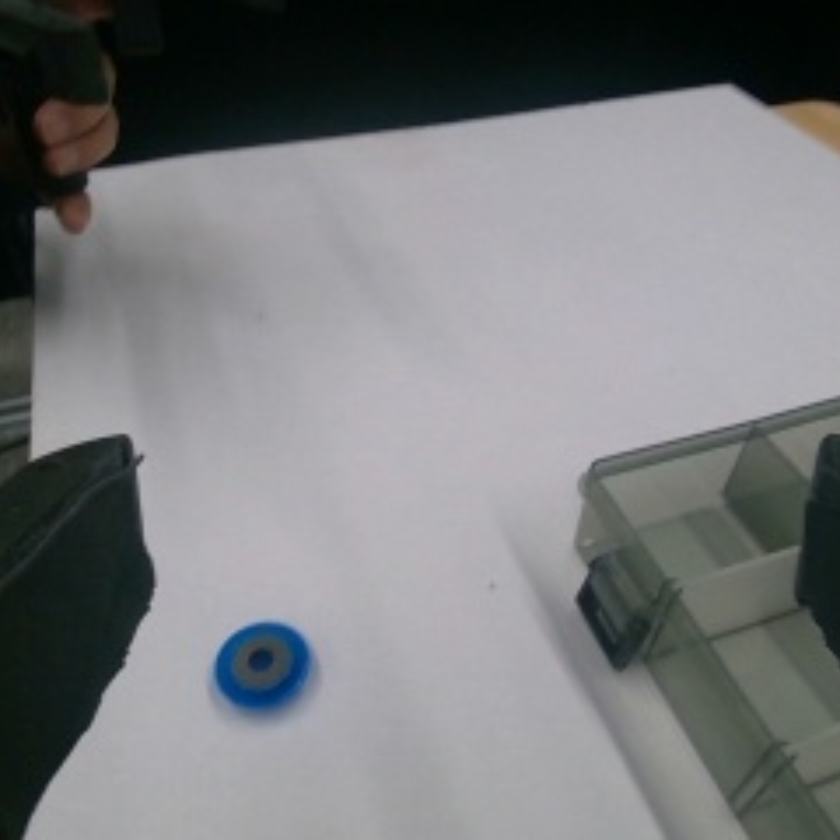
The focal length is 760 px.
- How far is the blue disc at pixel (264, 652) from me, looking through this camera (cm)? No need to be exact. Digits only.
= 23
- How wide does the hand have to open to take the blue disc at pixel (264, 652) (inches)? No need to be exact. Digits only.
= 1
